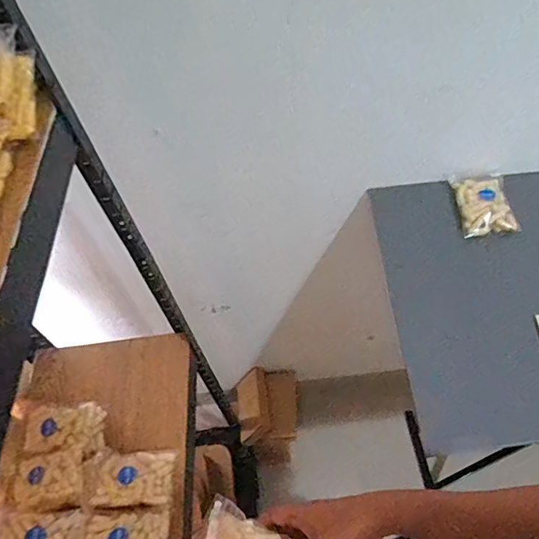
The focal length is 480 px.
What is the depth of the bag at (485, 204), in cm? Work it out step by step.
Endpoints: (470, 177), (485, 237)
Real span ≈ 10.7 cm
Apparent span = sqrt((485 - 470)^2 + (237 - 177)^2) = 62 px
Distance = focal length * real span / apparent span = 480 * 10.7 / 62 = 82.8 cm
